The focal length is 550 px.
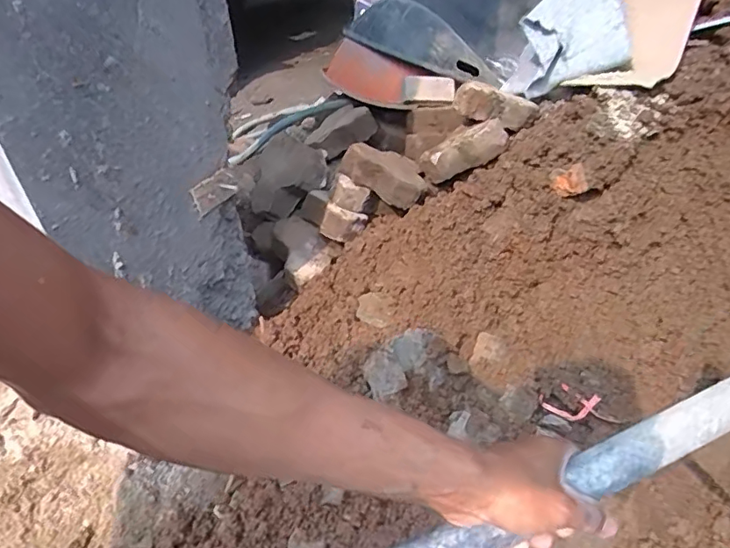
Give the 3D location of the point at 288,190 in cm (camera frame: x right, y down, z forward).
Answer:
(-17.3, -18.9, 123.5)

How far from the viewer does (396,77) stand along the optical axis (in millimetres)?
1277

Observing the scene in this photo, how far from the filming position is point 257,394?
33.7cm

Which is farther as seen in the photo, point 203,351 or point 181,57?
point 181,57

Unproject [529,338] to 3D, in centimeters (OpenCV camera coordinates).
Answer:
(29.6, 11.6, 98.5)

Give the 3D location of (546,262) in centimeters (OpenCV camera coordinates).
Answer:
(33.2, -2.2, 100.1)

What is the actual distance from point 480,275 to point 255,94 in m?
1.524

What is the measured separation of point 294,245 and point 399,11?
0.605m

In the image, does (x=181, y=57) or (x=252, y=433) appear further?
(x=181, y=57)

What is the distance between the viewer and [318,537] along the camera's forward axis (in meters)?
0.841

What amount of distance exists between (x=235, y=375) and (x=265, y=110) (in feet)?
6.122

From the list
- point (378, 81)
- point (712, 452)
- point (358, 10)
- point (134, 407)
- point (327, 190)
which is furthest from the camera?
point (358, 10)

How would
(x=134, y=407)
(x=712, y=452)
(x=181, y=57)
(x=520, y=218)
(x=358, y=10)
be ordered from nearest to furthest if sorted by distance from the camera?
(x=134, y=407)
(x=712, y=452)
(x=181, y=57)
(x=520, y=218)
(x=358, y=10)

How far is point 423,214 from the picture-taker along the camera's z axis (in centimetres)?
100.2

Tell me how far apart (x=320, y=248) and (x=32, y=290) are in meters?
0.891

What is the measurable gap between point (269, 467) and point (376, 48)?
116.3cm

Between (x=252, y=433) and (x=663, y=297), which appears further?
(x=663, y=297)

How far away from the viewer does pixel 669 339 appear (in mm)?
908

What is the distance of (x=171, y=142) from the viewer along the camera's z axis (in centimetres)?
75.6

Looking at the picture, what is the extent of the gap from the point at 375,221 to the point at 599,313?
47.0 cm

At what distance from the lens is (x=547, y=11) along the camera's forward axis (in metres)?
0.979

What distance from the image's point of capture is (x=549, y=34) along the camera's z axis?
40.27 inches

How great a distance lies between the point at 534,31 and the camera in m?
1.053
